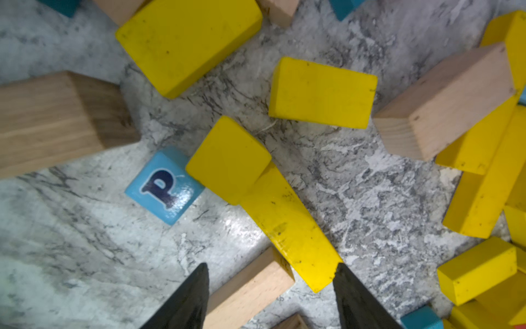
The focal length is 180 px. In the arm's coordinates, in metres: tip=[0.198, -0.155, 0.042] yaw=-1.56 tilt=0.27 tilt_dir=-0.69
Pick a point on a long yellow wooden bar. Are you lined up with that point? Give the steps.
Long yellow wooden bar: pixel (285, 228)
Going straight down, the gripper lands at: (260, 231)
Error right in the picture ≈ 0.014 m
Error up in the picture ≈ 0.010 m
Picture right, in the arm's axes = (cos(yaw), sin(yaw)) = (cos(-1.56), sin(-1.56)) = (0.011, -1.000)
Picture up, in the arm's axes = (-sin(yaw), cos(yaw)) = (1.000, 0.011)
Move = error right × picture right + error up × picture up = 0.014 × (0.011, -1.000) + 0.010 × (1.000, 0.011) = (0.010, -0.014) m
Target = tip + move = (0.198, -0.155) + (0.010, -0.014) = (0.208, -0.169) m
Length of the move = √(0.010² + (-0.014)²) = 0.017 m
Lined up (within 0.02 m)? 0.017 < 0.02, so yes
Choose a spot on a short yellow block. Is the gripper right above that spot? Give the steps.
Short yellow block: pixel (227, 159)
Going straight down, the gripper lands at: (260, 231)
Error right in the picture ≈ -0.017 m
Error up in the picture ≈ 0.055 m
Picture right, in the arm's axes = (cos(yaw), sin(yaw)) = (cos(-1.56), sin(-1.56)) = (0.011, -1.000)
Picture up, in the arm's axes = (-sin(yaw), cos(yaw)) = (1.000, 0.011)
Move = error right × picture right + error up × picture up = -0.017 × (0.011, -1.000) + 0.055 × (1.000, 0.011) = (0.055, 0.018) m
Target = tip + move = (0.198, -0.155) + (0.055, 0.018) = (0.253, -0.137) m
Length of the move = √(0.055² + 0.018²) = 0.058 m
Lined up (within 0.02 m)? 0.058 ≥ 0.02, so no
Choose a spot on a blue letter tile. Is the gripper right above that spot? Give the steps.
Blue letter tile: pixel (165, 185)
Going straight down, the gripper lands at: (260, 231)
Error right in the picture ≈ -0.050 m
Error up in the picture ≈ 0.042 m
Picture right, in the arm's axes = (cos(yaw), sin(yaw)) = (cos(-1.56), sin(-1.56)) = (0.011, -1.000)
Picture up, in the arm's axes = (-sin(yaw), cos(yaw)) = (1.000, 0.011)
Move = error right × picture right + error up × picture up = -0.050 × (0.011, -1.000) + 0.042 × (1.000, 0.011) = (0.041, 0.050) m
Target = tip + move = (0.198, -0.155) + (0.041, 0.050) = (0.239, -0.105) m
Length of the move = √(0.041² + 0.050²) = 0.065 m
Lined up (within 0.02 m)? 0.065 ≥ 0.02, so no
